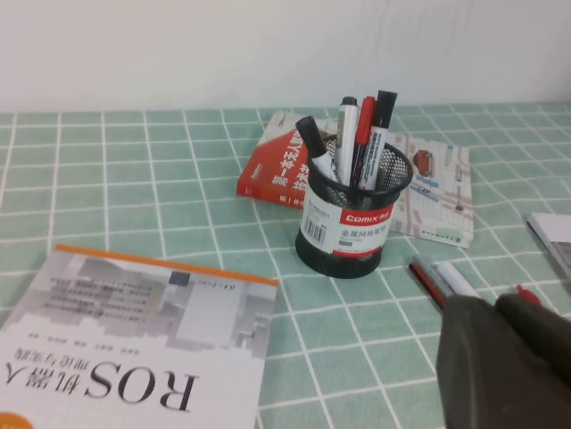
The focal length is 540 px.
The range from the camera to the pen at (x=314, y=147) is 0.448 m.
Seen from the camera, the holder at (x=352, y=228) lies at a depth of 0.464 m.
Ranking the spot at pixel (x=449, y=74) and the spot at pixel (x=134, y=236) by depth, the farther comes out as the spot at pixel (x=449, y=74).
